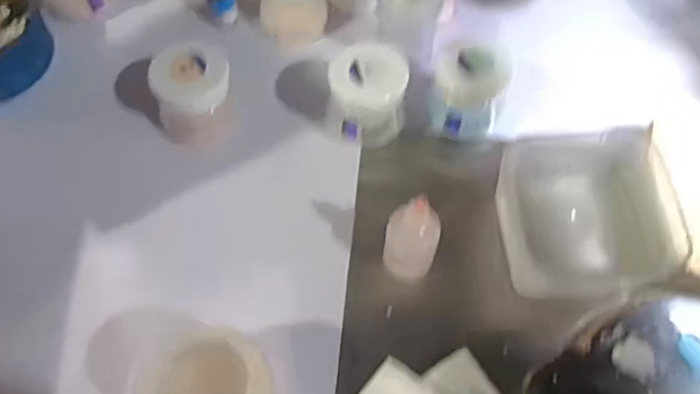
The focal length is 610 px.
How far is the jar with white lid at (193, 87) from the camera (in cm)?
40.4
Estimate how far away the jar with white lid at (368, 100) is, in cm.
40.3
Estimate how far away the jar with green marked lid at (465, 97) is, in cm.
39.8
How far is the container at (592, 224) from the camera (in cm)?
36.7
